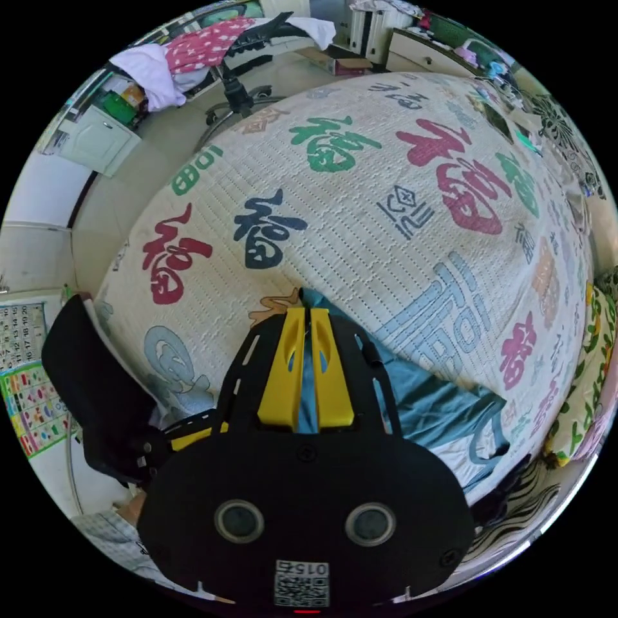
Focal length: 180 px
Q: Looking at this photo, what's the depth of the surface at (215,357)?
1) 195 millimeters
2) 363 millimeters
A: 1
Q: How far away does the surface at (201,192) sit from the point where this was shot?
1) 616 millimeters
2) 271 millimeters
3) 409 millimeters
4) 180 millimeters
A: 4
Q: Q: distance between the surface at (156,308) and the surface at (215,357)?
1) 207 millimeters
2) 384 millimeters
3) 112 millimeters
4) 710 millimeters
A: 3
